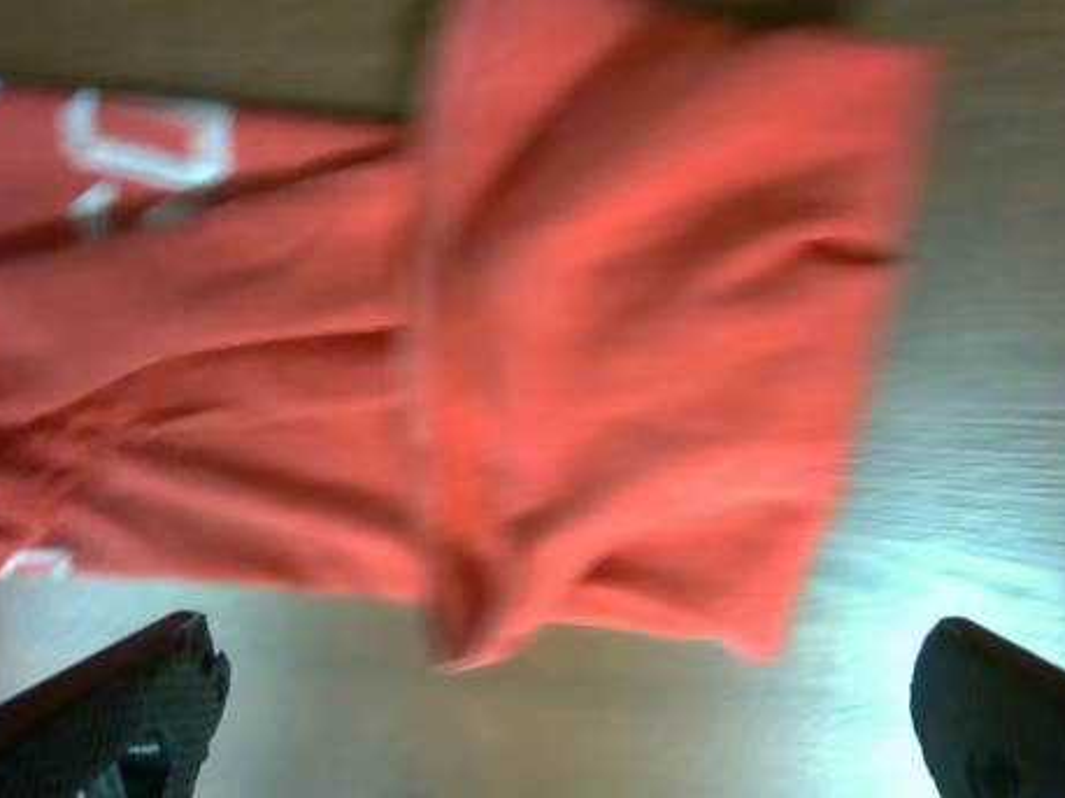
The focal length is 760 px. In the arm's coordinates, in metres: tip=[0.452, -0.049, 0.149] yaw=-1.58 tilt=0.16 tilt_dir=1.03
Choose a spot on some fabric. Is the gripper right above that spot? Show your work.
Fabric: at (438, 364)
Spot straight below the gripper: (634, 337)
Offset right in the picture ~ -0.062 m
Offset up in the picture ~ -0.014 m
Picture right, in the arm's axes = (cos(yaw), sin(yaw)) = (cos(-1.58), sin(-1.58)) = (-0.009, -1.000)
Picture up, in the arm's axes = (-sin(yaw), cos(yaw)) = (1.000, -0.009)
Move = offset right * picture right + offset up * picture up = -0.062 * (-0.009, -1.000) + (-0.014) * (1.000, -0.009) = (-0.013, 0.062) m
Goal = tip + move = (0.452, -0.049) + (-0.013, 0.062) = (0.439, 0.013) m
Distance to move = sqrt((-0.013)**2 + 0.062**2) = 0.063 m
Lined up (within 0.02 m)? 0.063 >= 0.02, so no
